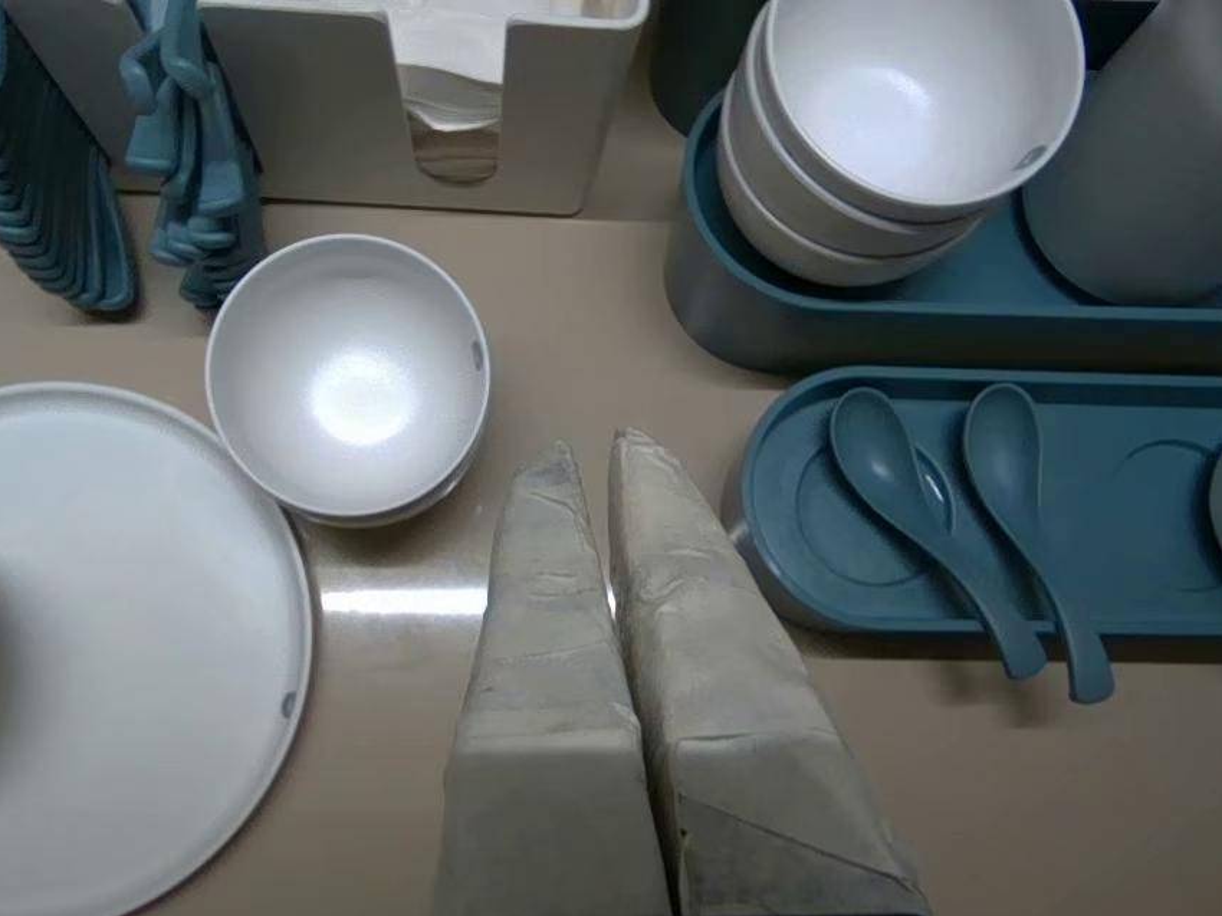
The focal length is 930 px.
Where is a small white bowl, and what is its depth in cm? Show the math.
Position in the image: (919, 91)
Endpoints: (768, 111), (1076, 111)
Span in pixels = 1076 - 768 = 308 px
Actual span ≈ 10.9 cm
Depth = focal length * actual span / span in pixels = 930 * 10.9 / 308 = 32.9 cm
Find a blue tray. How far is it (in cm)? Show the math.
Position in the image: (1136, 426)
Endpoints: (1084, 606), (1088, 374)
Span in pixels = sqrt((1088 - 1084)^2 + (606 - 374)^2) = 232 px
Actual span ≈ 10.7 cm
Depth = focal length * actual span / span in pixels = 930 * 10.7 / 232 = 42.9 cm
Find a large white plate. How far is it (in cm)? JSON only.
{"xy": [101, 771], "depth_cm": 41.8}
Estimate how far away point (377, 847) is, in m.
0.420
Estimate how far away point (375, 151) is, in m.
0.431
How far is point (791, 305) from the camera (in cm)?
38.8
